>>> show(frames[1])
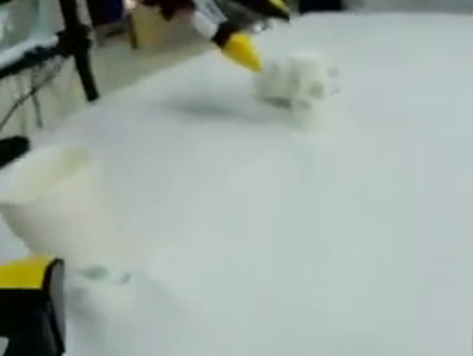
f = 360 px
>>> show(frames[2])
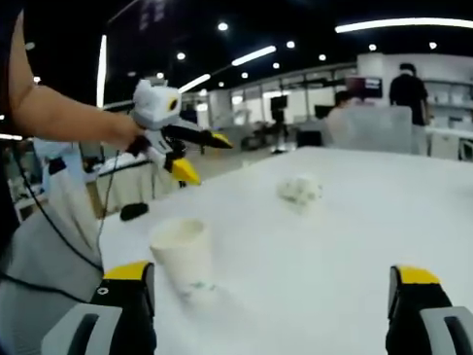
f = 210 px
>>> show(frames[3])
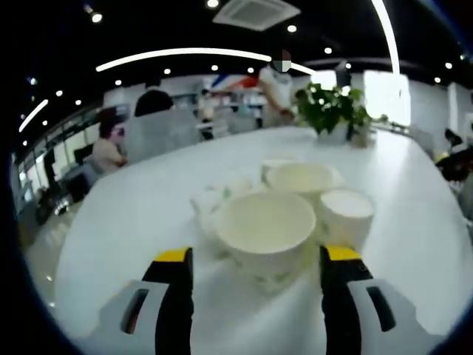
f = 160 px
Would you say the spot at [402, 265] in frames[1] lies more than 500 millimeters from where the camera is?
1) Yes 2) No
2
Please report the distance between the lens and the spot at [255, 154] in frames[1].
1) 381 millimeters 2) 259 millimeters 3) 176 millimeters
1
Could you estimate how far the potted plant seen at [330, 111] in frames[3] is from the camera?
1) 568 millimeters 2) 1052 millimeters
1
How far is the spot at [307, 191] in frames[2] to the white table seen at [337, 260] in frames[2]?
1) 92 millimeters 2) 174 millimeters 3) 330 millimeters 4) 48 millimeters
2
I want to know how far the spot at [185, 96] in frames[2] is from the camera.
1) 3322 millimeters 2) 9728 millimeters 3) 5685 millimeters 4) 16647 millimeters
3
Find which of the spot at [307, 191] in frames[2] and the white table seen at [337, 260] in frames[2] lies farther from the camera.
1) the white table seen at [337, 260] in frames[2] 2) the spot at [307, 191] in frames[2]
2
